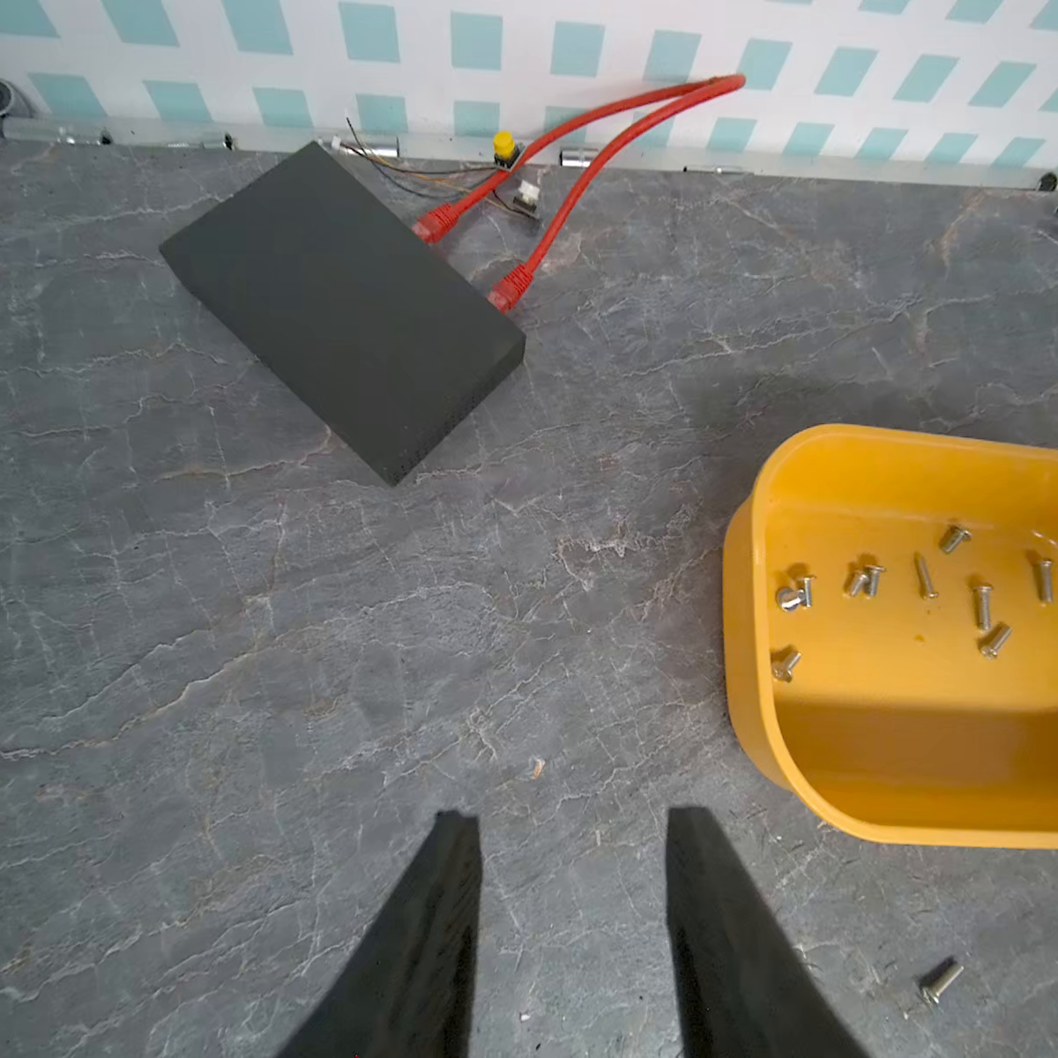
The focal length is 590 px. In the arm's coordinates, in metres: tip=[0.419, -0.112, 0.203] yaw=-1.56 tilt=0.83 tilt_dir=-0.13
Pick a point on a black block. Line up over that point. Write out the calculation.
Black block: pixel (341, 301)
Going straight down, the gripper lands at: (501, 780)
Gap right in the image ≈ -0.089 m
Gap up in the image ≈ 0.210 m
Image right, in the arm's axes = (cos(yaw), sin(yaw)) = (cos(-1.56), sin(-1.56)) = (0.011, -1.000)
Image up, in the arm's axes = (-sin(yaw), cos(yaw)) = (1.000, 0.011)
Move = gap right × image right + gap up × image up = -0.089 × (0.011, -1.000) + 0.210 × (1.000, 0.011) = (0.209, 0.091) m
Goal = tip + move = (0.419, -0.112) + (0.209, 0.091) = (0.628, -0.021) m
Length of the move = √(0.209² + 0.091²) = 0.228 m
Lined up before the move (within 0.02 m)? 0.228 ≥ 0.02, so no
